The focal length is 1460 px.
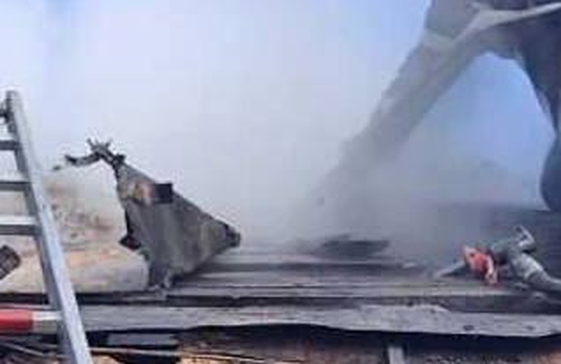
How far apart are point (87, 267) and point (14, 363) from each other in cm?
135

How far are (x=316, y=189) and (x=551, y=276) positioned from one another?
236 centimetres

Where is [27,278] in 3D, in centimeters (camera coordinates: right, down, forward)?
(-73, 28, 418)

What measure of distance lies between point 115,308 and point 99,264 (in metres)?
0.95

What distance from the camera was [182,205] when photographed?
423cm

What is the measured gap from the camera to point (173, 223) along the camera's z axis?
13.5 feet

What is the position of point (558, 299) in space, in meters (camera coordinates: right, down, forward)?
(0.68, 0.29, 3.64)

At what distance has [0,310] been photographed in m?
2.87

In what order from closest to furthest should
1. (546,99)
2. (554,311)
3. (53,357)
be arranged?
(53,357) < (554,311) < (546,99)

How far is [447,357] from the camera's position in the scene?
3232 mm

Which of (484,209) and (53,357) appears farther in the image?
(484,209)

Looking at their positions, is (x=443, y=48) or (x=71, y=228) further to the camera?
(x=443, y=48)

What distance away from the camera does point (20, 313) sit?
2843mm

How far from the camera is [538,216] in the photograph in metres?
5.40

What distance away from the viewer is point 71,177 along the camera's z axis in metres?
5.45

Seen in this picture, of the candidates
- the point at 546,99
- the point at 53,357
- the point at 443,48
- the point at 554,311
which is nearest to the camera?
the point at 53,357

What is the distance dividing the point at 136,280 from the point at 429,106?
244 cm

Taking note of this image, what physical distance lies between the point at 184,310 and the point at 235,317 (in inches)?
6.4

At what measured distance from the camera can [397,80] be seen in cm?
639

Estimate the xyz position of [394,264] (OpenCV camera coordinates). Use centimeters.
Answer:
(37, 26, 474)

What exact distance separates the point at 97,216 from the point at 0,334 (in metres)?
2.13

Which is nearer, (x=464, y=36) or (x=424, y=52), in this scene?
(x=464, y=36)

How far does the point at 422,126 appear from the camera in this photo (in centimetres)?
644
